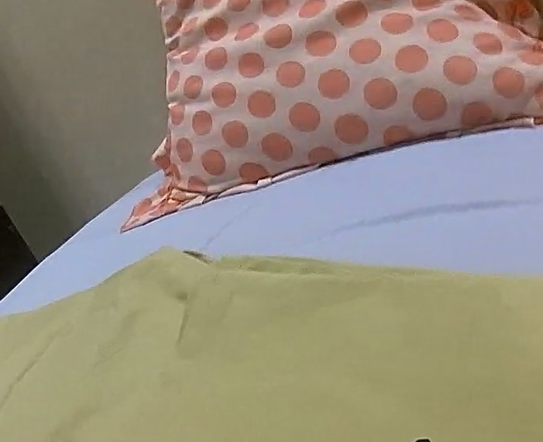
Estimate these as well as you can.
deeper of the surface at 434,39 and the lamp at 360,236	no lamp in this image
